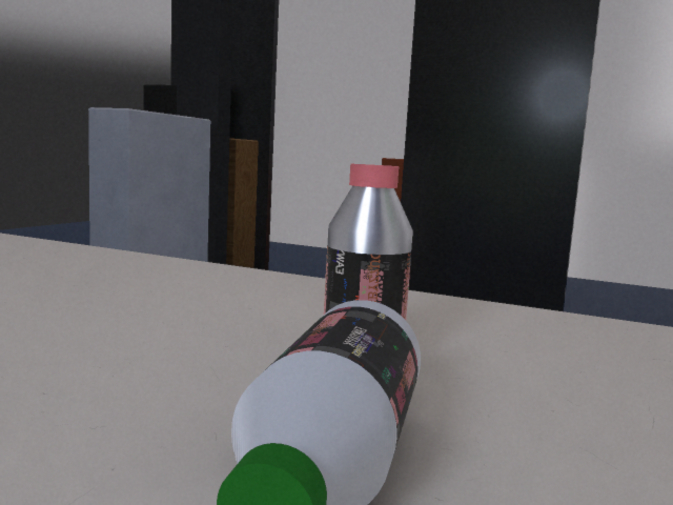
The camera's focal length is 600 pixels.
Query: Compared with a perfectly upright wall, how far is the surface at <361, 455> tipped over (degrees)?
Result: Approximately 13°.
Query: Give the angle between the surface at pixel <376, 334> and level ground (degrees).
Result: Approximately 26°.
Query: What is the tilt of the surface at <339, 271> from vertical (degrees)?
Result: Approximately 0°.
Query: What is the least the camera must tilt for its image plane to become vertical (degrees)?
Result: Approximately 9°.
